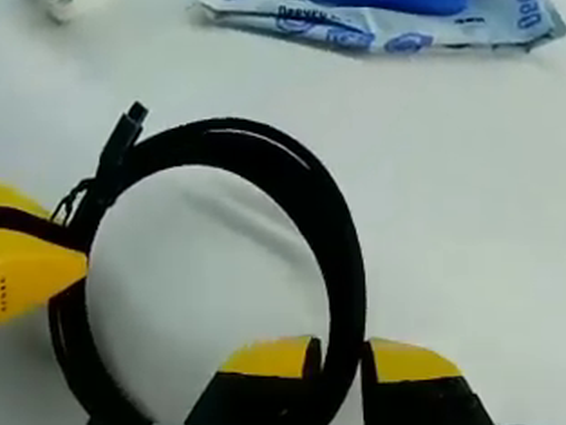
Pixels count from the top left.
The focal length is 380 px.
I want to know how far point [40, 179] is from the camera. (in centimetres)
The camera is 19.0 centimetres from point [40, 179].
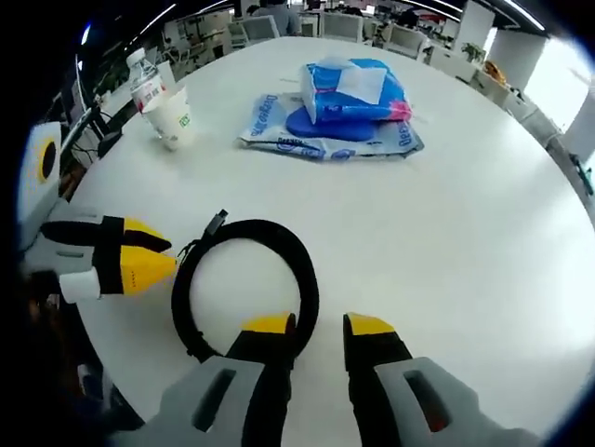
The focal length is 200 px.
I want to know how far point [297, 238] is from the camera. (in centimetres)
The camera is 16.4 centimetres from point [297, 238].
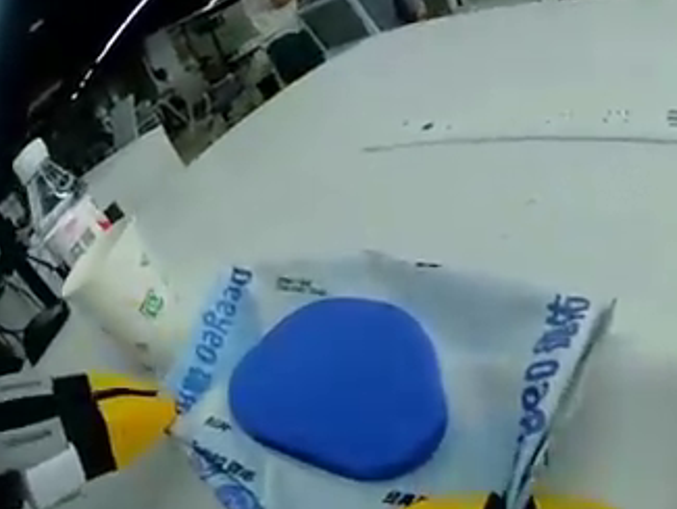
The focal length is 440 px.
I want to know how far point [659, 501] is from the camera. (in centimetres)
The camera is 8.9 centimetres from point [659, 501].
